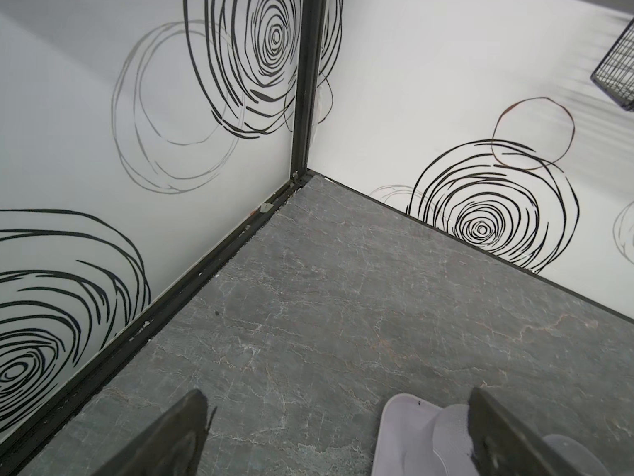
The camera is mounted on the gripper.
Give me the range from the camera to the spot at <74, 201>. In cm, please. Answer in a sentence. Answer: Looking through the camera, the spot at <74, 201> is about 29.3 centimetres away.
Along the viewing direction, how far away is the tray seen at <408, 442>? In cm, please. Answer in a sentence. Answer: The depth of the tray seen at <408, 442> is 31.0 centimetres.
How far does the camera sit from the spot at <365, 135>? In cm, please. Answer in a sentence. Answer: The picture puts the spot at <365, 135> at a depth of 59.9 centimetres.
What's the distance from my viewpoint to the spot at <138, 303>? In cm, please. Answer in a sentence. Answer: The distance from the camera to the spot at <138, 303> is 41.6 centimetres.
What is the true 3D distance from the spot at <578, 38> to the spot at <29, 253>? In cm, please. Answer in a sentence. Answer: The Euclidean distance from the spot at <578, 38> to the spot at <29, 253> measures 69.9 centimetres.
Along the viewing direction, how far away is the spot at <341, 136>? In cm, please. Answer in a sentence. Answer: The distance from the camera to the spot at <341, 136> comes out to 62.6 centimetres.
